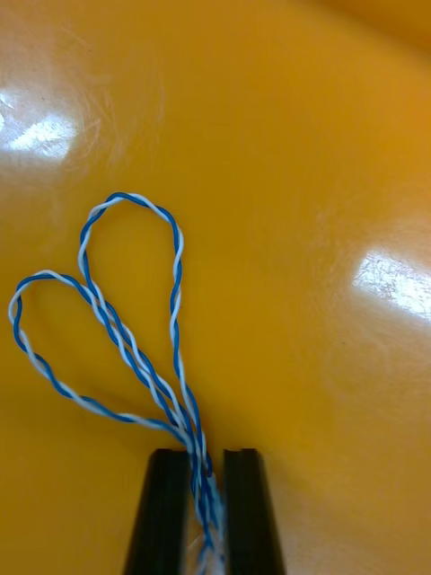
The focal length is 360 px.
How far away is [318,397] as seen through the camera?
0.100 meters

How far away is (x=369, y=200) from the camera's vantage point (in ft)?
0.314

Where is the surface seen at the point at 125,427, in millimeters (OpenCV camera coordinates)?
(-24, 40, 101)

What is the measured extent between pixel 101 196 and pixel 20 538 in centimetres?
10.3

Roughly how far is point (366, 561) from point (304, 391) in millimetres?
57

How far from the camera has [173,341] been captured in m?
0.098

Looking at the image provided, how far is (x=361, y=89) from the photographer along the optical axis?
0.305 ft

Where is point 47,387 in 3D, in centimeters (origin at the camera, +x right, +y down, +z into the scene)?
(-4.5, 2.8, 10.0)

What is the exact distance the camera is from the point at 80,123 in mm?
93

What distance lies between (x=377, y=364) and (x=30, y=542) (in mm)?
114

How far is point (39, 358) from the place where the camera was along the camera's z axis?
3.89 inches

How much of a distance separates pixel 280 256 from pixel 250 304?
15 millimetres

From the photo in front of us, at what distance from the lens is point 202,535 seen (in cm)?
10.1

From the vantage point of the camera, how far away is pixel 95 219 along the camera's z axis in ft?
0.313

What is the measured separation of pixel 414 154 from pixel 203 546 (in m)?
0.125

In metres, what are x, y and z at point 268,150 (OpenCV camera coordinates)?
(0.016, -0.036, 0.094)

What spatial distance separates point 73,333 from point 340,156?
0.287 ft

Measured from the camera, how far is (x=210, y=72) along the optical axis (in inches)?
3.64
